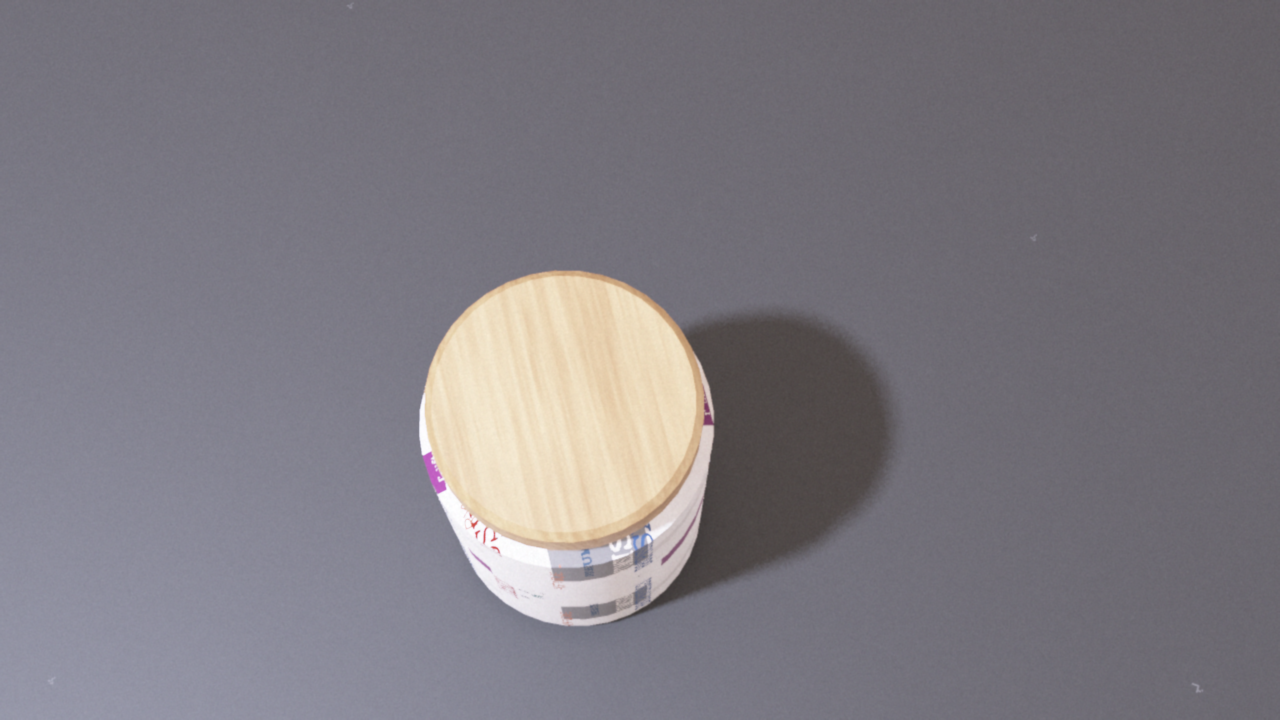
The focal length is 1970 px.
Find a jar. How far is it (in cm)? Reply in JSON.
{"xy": [569, 444], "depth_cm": 45.6}
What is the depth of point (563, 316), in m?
0.464
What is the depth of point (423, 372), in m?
0.591
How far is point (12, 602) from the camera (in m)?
0.572
